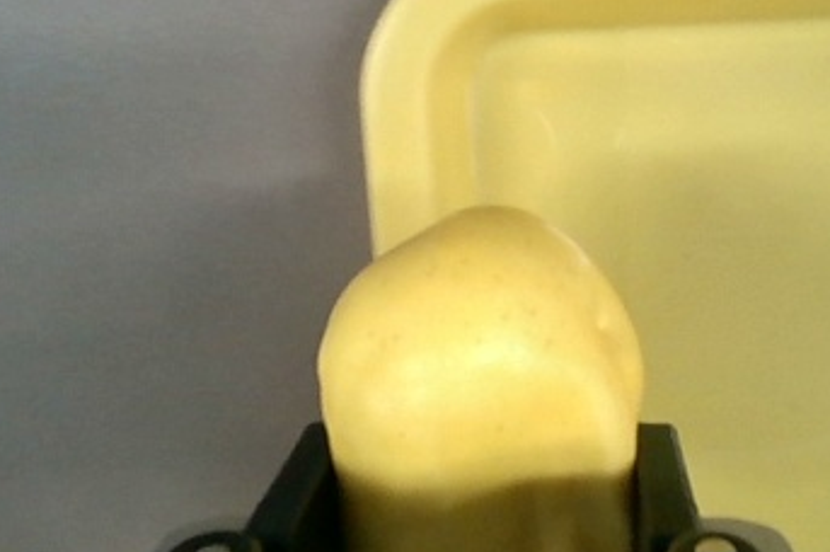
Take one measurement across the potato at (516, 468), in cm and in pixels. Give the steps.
Physical span ≈ 4.2 cm
Opposite edges: (337, 468), (630, 468)
Span in the image = 630 - 337 = 293 px
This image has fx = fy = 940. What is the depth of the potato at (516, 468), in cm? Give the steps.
Depth = focal length * physical span / span in the image = 940 * 4.2 / 293 = 13.5 cm
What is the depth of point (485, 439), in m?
0.128
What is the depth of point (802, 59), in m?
0.242
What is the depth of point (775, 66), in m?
0.242
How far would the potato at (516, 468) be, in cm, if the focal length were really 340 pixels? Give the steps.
Depth = focal length * physical span / span in the image = 340 * 4.2 / 293 = 4.9 cm
